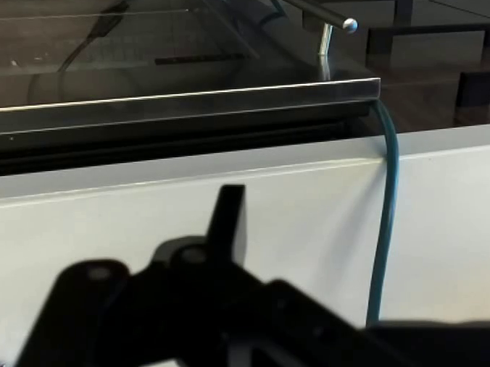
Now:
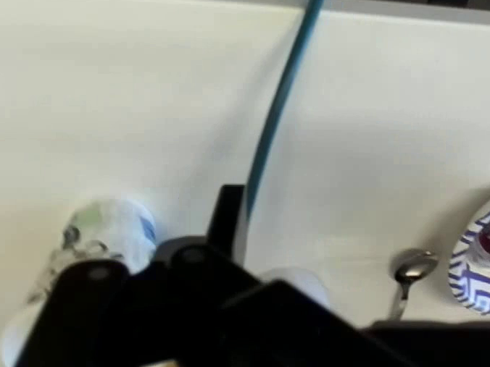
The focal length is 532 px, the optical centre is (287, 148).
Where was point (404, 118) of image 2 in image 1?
[473, 228]
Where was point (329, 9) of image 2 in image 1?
[405, 153]
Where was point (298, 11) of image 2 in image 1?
[379, 160]
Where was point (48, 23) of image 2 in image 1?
[171, 213]
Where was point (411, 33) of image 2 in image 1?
[473, 159]
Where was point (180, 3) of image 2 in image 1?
[281, 174]
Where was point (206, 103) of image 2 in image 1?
[306, 251]
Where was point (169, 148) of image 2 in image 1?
hidden
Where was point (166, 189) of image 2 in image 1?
hidden
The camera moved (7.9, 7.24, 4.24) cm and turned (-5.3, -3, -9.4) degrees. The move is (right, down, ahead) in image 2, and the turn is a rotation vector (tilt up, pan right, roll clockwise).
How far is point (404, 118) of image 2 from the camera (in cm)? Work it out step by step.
In image 1: (473, 228)
Lens distortion: small
Corrected for the turn = (473, 228) rotated by (5.3, 3, 9.4) degrees = (490, 211)
Shift in y = 211 - 118 = 93 px
Pixels from centre = 211 - 148 = 63 px
Depth = (focal length * move down - pixels from centre * move ahead) / shift = (532 * 7.24 - 63 * 4.24) / 93 = (3851.68 - 267.12) / 93 = 3584.56 / 93 = 38.5 cm
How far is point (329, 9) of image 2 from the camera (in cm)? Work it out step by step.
In image 1: (405, 153)
Lens distortion: small
Corrected for the turn = (405, 153) rotated by (5.3, 3, 9.4) degrees = (436, 125)
Shift in y = 125 - 9 = 116 px
Pixels from centre = 125 - 148 = -23 px
Depth = (focal length * move down - pixels from centre * move ahead) / shift = (532 * 7.24 - (-23) * 4.24) / 116 = (3851.68 - (-97.52)) / 116 = 3949.2 / 116 = 34.0 cm
